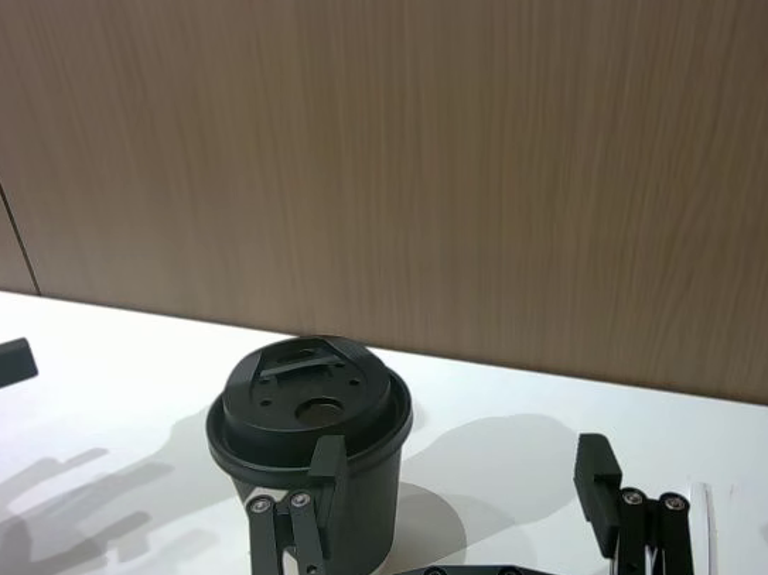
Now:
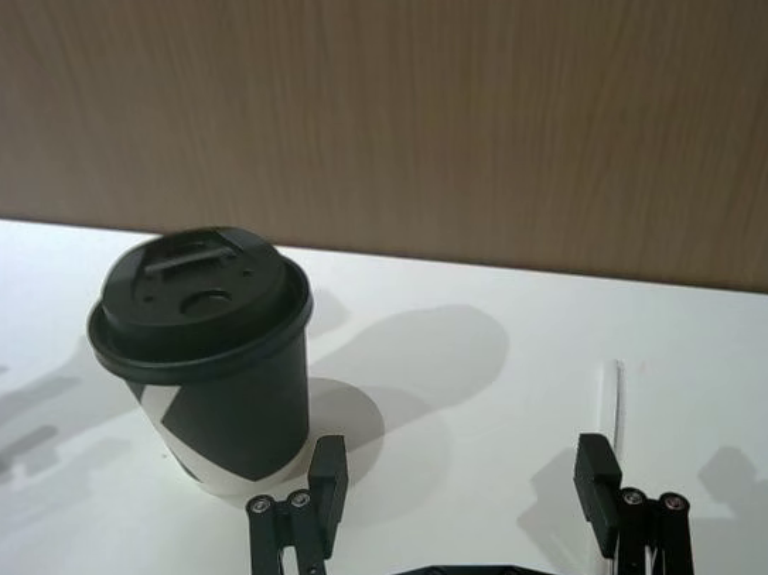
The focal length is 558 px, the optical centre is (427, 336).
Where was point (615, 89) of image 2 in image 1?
[697, 216]
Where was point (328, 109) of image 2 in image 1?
[419, 225]
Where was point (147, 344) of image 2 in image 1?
[263, 447]
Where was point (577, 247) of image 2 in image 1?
[656, 362]
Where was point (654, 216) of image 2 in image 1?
[736, 336]
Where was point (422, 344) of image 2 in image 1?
[500, 452]
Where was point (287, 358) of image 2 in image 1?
[386, 466]
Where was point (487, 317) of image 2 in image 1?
[565, 428]
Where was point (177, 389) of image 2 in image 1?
[285, 492]
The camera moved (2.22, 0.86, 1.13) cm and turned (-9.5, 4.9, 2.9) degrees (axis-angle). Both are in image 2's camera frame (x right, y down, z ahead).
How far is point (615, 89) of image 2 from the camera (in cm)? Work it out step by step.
Same point in image 1: (697, 216)
Lens distortion: small
Corrected for the turn = (697, 216) rotated by (9.5, -4.9, -2.9) degrees = (644, 108)
Disparity in x = 644 - 615 = 29 px
Pixels from centre = 644 - 427 = 217 px
Depth = (focal length * move right - pixels from centre * move ahead) / disparity = (558 * 2.22 - 217 * 1.13) / 29 = (1238.76 - 245.21) / 29 = 993.55 / 29 = 34.3 cm
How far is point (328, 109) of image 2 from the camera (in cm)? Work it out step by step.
Same point in image 1: (419, 225)
Lens distortion: small
Corrected for the turn = (419, 225) rotated by (9.5, -4.9, -2.9) degrees = (361, 125)
Disparity in x = 361 - 328 = 33 px
Pixels from centre = 361 - 427 = -66 px
Depth = (focal length * move right - pixels from centre * move ahead) / disparity = (558 * 2.22 - (-66) * 1.13) / 33 = (1238.76 - (-74.58)) / 33 = 1313.34 / 33 = 39.8 cm
